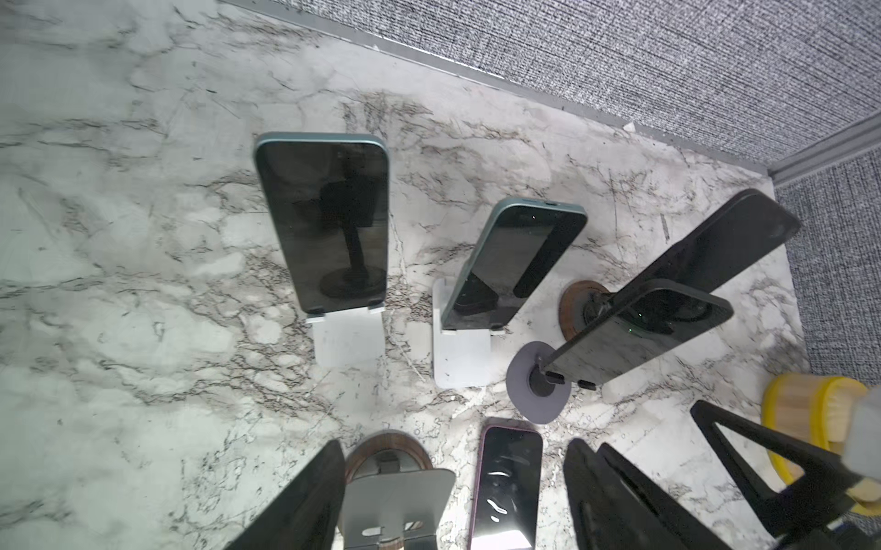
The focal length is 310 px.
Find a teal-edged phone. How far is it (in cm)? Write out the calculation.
Pixel: (322, 173)
Endpoints: (274, 223), (388, 223)
Apparent size = 388 - 274 = 114 px
Actual size ≈ 6.9 cm
Distance = focal length × actual size / apparent size = 310 × 6.9 / 114 = 18.8 cm
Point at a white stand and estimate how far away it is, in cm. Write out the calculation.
Pixel: (347, 333)
Endpoints: (314, 342), (383, 332)
Apparent size = √((383 - 314)² + (342 - 332)²) = 70 px
Actual size ≈ 6.6 cm
Distance = focal length × actual size / apparent size = 310 × 6.6 / 70 = 29.2 cm
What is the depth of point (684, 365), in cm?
42.7
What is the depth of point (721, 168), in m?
0.536
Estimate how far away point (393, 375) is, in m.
0.313
